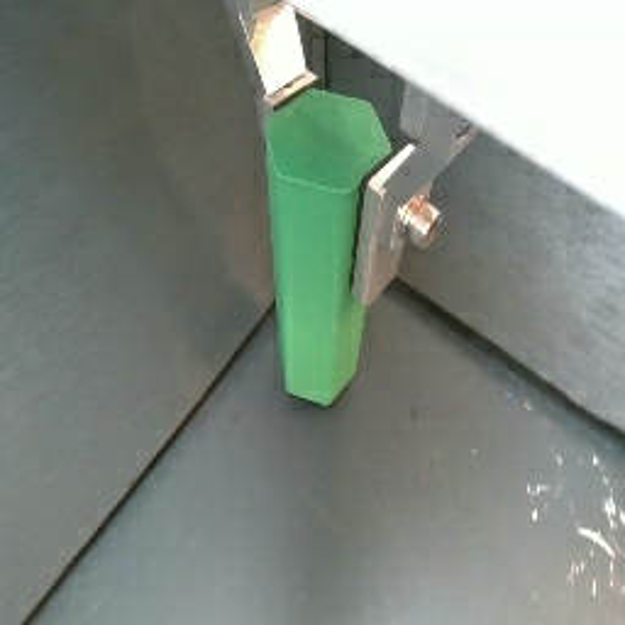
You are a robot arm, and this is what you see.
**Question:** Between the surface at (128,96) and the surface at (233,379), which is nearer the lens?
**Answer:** The surface at (128,96).

